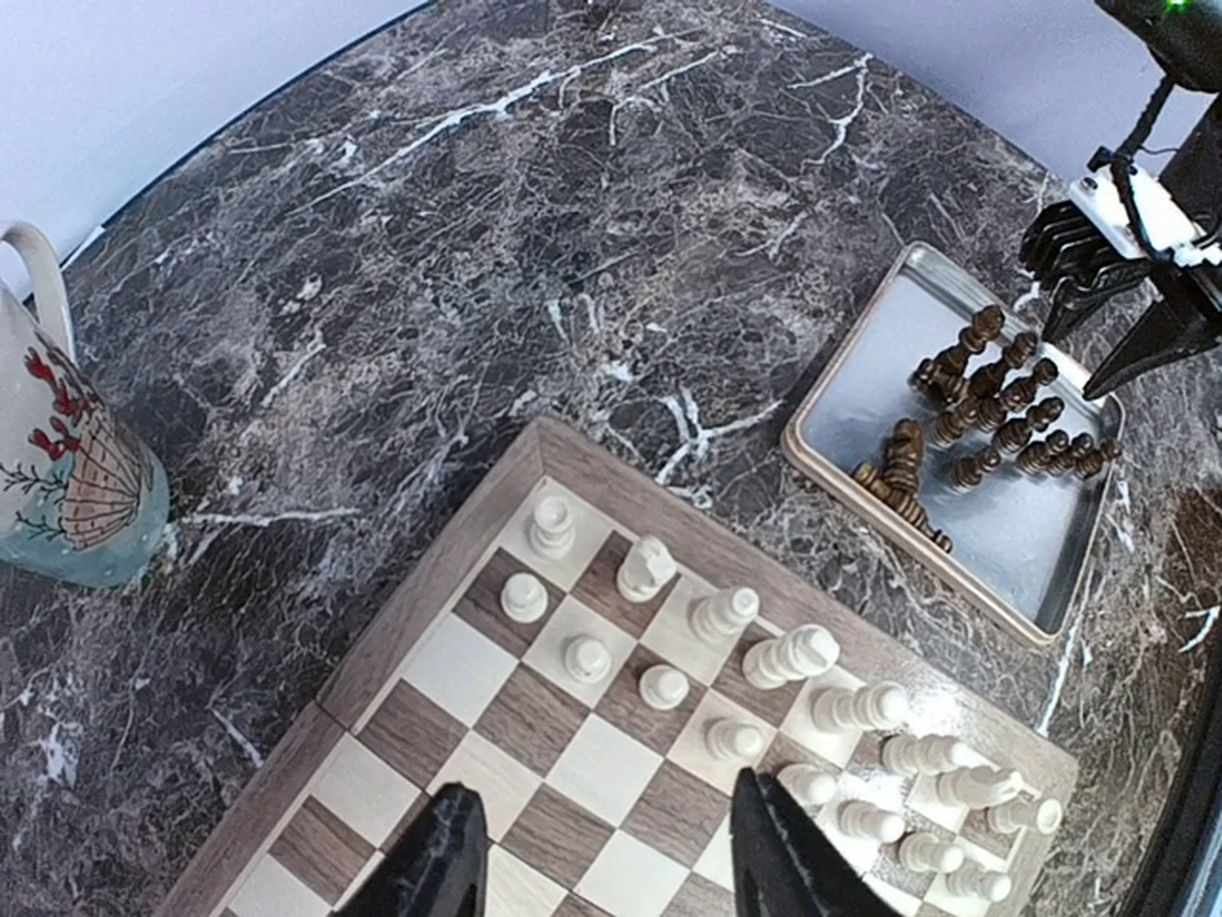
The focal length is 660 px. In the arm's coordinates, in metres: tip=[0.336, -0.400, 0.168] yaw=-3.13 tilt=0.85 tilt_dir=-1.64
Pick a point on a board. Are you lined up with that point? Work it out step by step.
Board: at (604, 791)
Spot straight below the gripper: (573, 773)
Error right in the image ≈ 0.010 m
Error up in the image ≈ -0.007 m
Image right, in the arm's axes = (cos(yaw), sin(yaw)) = (cos(-3.13), sin(-3.13)) = (-1.000, -0.012)
Image up, in the arm's axes = (-sin(yaw), cos(yaw)) = (0.012, -1.000)
Move = error right × image right + error up × image up = 0.010 × (-1.000, -0.012) + (-0.007) × (0.012, -1.000) = (-0.010, 0.007) m
New position = tip + move = (0.336, -0.400) + (-0.010, 0.007) = (0.326, -0.393) m
Length of the move = √((-0.010)² + 0.007²) = 0.012 m
Lined up (within 0.02 m)? 0.012 < 0.02, so yes
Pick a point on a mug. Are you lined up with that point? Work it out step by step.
Mug: at (83, 486)
Spot straight below the gripper: (573, 773)
Error right in the image ≈ -0.182 m
Error up in the image ≈ 0.082 m
Image right, in the arm's axes = (cos(yaw), sin(yaw)) = (cos(-3.13), sin(-3.13)) = (-1.000, -0.012)
Image up, in the arm's axes = (-sin(yaw), cos(yaw)) = (0.012, -1.000)
Move = error right × image right + error up × image up = -0.182 × (-1.000, -0.012) + 0.082 × (0.012, -1.000) = (0.183, -0.080) m
New position = tip + move = (0.336, -0.400) + (0.183, -0.080) = (0.519, -0.480) m
Length of the move = √(0.183² + (-0.080)²) = 0.200 m
Lined up (within 0.02 m)? 0.200 ≥ 0.02, so no
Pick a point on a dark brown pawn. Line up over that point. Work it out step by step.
Dark brown pawn: at (986, 381)
Spot straight below the gripper: (573, 773)
Error right in the image ≈ 0.213 m
Error up in the image ≈ 0.171 m
Image right, in the arm's axes = (cos(yaw), sin(yaw)) = (cos(-3.13), sin(-3.13)) = (-1.000, -0.012)
Image up, in the arm's axes = (-sin(yaw), cos(yaw)) = (0.012, -1.000)
Move = error right × image right + error up × image up = 0.213 × (-1.000, -0.012) + 0.171 × (0.012, -1.000) = (-0.211, -0.174) m
New position = tip + move = (0.336, -0.400) + (-0.211, -0.174) = (0.125, -0.574) m
Length of the move = √((-0.211)² + (-0.174)²) = 0.273 m
Lined up before the move (within 0.02 m)? 0.273 ≥ 0.02, so no
